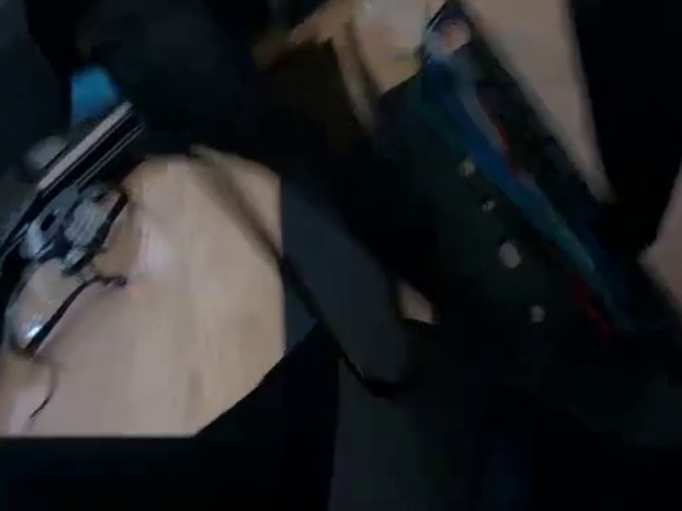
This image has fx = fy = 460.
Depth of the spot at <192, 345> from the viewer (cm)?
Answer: Around 22.4 cm.
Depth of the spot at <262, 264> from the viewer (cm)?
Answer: Around 22.7 cm.
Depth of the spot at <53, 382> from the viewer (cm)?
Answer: Around 28.2 cm.
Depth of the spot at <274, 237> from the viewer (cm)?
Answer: Around 23.2 cm.
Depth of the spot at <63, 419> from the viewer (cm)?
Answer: Around 25.5 cm.
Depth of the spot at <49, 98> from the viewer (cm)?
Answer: Around 8.1 cm.
